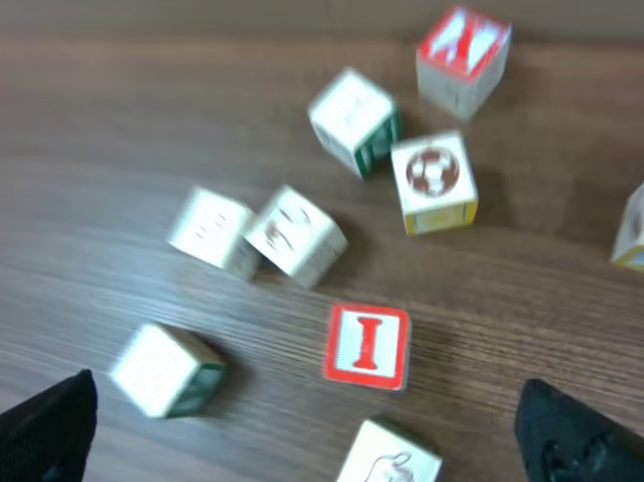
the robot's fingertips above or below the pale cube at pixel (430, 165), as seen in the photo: Below
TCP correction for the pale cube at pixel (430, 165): Right: 5.3 centimetres / up: 1.7 centimetres
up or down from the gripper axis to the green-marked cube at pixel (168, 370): Down
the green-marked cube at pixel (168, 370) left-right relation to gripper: Left
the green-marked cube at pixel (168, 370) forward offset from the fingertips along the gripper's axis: 8.3 centimetres
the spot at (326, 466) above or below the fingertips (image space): Below
